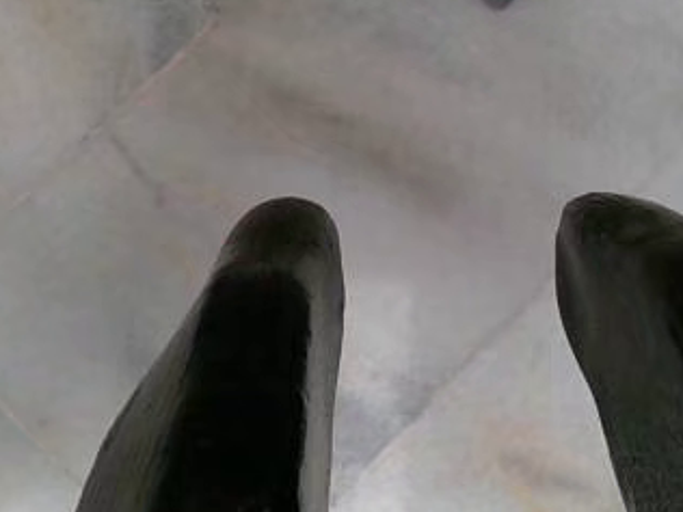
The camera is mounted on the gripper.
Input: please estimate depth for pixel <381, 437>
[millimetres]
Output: Along the camera's viewing axis, pixel <381, 437> is 662 mm out.
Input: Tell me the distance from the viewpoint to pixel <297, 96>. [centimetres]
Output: In camera coordinates, pixel <297, 96> has a depth of 67.3 cm.
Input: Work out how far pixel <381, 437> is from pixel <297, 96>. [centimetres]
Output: The straight-line distance between pixel <381, 437> and pixel <297, 96> is 26.6 cm.
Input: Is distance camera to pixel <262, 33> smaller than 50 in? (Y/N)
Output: Y
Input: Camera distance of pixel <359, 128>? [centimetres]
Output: Pixel <359, 128> appears at a camera distance of 67.5 cm.
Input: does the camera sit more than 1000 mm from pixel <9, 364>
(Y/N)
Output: N
